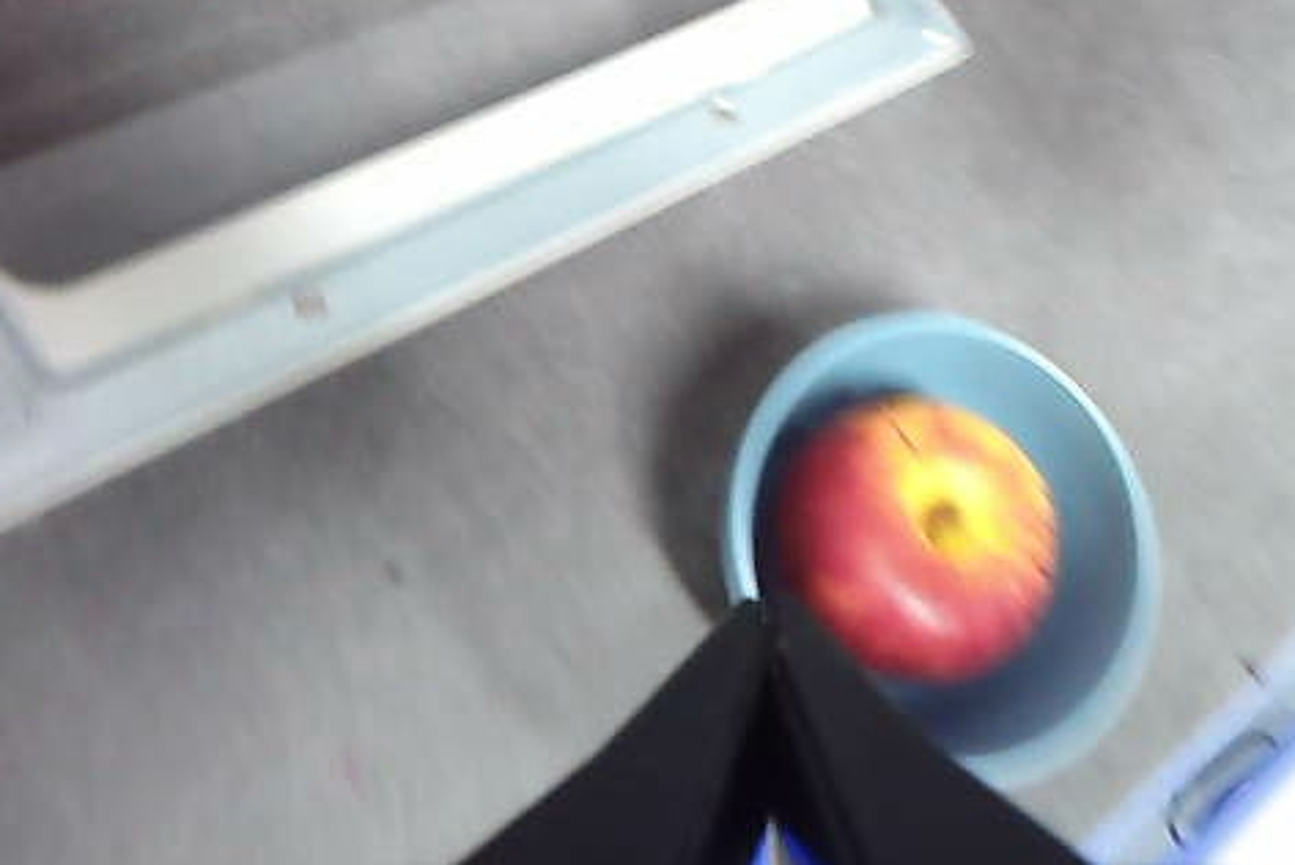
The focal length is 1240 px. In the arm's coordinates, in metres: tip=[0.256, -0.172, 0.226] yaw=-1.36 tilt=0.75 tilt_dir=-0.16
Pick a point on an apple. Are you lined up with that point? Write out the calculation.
Apple: at (915, 520)
Spot straight below the gripper: (497, 767)
Offset right in the image ≈ 0.092 m
Offset up in the image ≈ 0.057 m
Image right, in the arm's axes = (cos(yaw), sin(yaw)) = (cos(-1.36), sin(-1.36)) = (0.209, -0.978)
Image up, in the arm's axes = (-sin(yaw), cos(yaw)) = (0.978, 0.209)
Move = offset right × image right + offset up × image up = 0.092 × (0.209, -0.978) + 0.057 × (0.978, 0.209) = (0.075, -0.078) m
New position = tip + move = (0.256, -0.172) + (0.075, -0.078) = (0.331, -0.250) m
Distance to move = √(0.075² + (-0.078)²) = 0.108 m
Lined up (within 0.02 m)? 0.108 ≥ 0.02, so no
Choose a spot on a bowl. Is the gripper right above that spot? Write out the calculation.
Bowl: at (1035, 712)
Spot straight below the gripper: (497, 767)
Offset right in the image ≈ 0.137 m
Offset up in the image ≈ 0.013 m
Image right, in the arm's axes = (cos(yaw), sin(yaw)) = (cos(-1.36), sin(-1.36)) = (0.209, -0.978)
Image up, in the arm's axes = (-sin(yaw), cos(yaw)) = (0.978, 0.209)
Move = offset right × image right + offset up × image up = 0.137 × (0.209, -0.978) + 0.013 × (0.978, 0.209) = (0.041, -0.131) m
New position = tip + move = (0.256, -0.172) + (0.041, -0.131) = (0.297, -0.303) m
Distance to move = √(0.041² + (-0.131)²) = 0.137 m
Lined up (within 0.02 m)? 0.137 ≥ 0.02, so no
